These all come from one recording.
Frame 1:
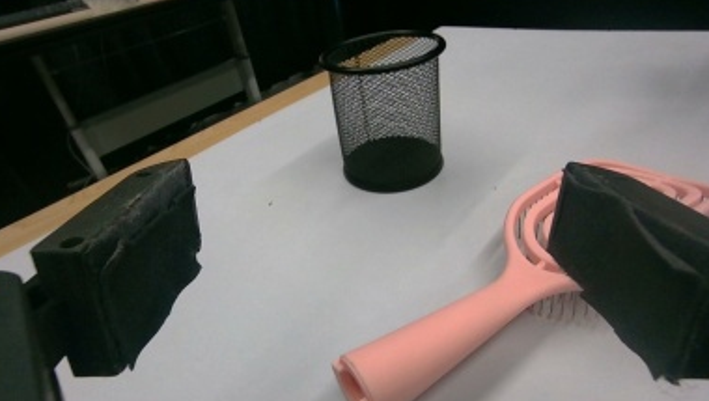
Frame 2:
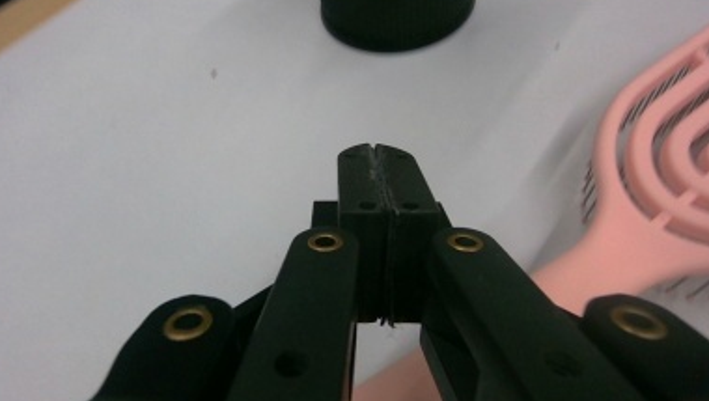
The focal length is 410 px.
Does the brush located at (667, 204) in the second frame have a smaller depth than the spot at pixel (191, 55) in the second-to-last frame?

yes

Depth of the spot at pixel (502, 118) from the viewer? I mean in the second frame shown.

175 millimetres

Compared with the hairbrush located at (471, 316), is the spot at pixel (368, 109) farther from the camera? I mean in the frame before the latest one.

yes

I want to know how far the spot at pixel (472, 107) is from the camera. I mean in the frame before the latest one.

424 millimetres

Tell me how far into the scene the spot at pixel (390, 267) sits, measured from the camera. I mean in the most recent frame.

86 millimetres

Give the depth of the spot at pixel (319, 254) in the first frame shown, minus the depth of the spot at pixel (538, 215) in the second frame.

116 millimetres

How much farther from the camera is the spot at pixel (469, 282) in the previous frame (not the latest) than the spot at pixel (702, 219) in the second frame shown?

119 millimetres

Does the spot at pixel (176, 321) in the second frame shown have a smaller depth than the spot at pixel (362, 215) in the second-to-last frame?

yes

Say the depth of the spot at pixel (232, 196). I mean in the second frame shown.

173 millimetres

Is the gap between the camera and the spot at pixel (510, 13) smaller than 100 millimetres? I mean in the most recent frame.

no

